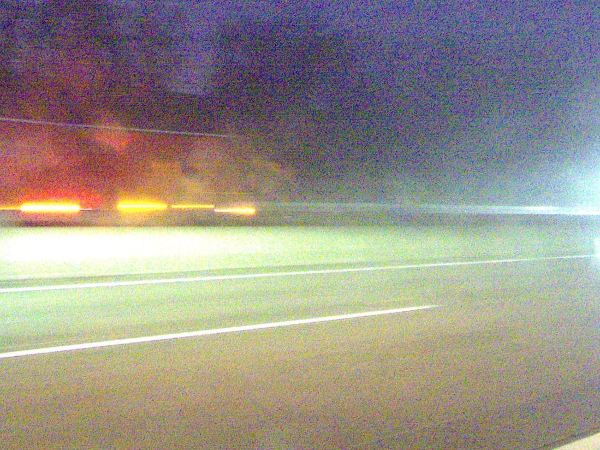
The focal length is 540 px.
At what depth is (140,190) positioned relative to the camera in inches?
918

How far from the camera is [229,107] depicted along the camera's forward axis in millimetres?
60450

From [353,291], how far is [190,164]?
17174 millimetres

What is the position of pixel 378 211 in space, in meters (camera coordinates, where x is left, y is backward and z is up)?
(-2.40, -17.01, 0.41)

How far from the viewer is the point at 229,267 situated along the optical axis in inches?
445

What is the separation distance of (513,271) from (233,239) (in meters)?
6.14

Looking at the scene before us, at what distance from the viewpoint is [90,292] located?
26.2ft

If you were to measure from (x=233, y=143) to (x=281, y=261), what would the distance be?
14.2 metres

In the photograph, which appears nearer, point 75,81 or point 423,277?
point 423,277

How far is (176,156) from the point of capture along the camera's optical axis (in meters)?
24.3

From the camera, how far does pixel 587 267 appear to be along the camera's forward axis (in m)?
13.7

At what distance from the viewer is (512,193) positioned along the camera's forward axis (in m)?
63.5

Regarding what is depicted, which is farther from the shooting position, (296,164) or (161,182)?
(296,164)

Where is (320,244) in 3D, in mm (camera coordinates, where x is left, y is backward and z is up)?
(-508, -14040, -471)

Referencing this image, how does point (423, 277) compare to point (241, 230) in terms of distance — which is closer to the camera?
point (423, 277)

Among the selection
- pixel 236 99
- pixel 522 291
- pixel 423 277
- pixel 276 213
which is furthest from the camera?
pixel 236 99

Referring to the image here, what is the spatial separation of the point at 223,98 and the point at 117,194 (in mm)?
39219

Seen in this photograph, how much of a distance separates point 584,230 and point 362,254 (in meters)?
11.2

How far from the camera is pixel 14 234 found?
31.7 ft

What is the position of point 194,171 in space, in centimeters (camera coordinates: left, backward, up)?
(498, -2476, 240)

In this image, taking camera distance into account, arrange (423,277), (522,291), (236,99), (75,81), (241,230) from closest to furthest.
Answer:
(522,291)
(423,277)
(241,230)
(75,81)
(236,99)

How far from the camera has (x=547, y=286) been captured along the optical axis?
33.9 feet

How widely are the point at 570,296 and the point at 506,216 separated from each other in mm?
12617
